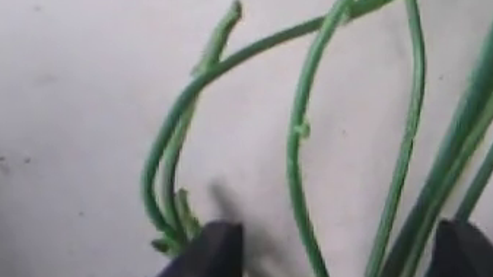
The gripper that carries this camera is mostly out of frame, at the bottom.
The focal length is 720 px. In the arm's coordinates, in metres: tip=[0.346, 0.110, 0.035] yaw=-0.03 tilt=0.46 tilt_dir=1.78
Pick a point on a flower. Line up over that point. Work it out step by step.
Flower: pixel (393, 201)
Where the gripper would land: (363, 234)
Error right in the picture ≈ 0.007 m
Error up in the picture ≈ 0.007 m
Picture right, in the arm's axes = (cos(yaw), sin(yaw)) = (cos(-0.03), sin(-0.03)) = (1.000, -0.030)
Picture up, in the arm's axes = (-sin(yaw), cos(yaw)) = (0.030, 1.000)
Move = error right × picture right + error up × picture up = 0.007 × (1.000, -0.030) + 0.007 × (0.030, 1.000) = (0.007, 0.007) m
Goal = tip + move = (0.346, 0.110) + (0.007, 0.007) = (0.353, 0.117) m
Distance to move = √(0.007² + 0.007²) = 0.010 m
Already lined up (within 0.02 m)? 0.010 < 0.02, so yes
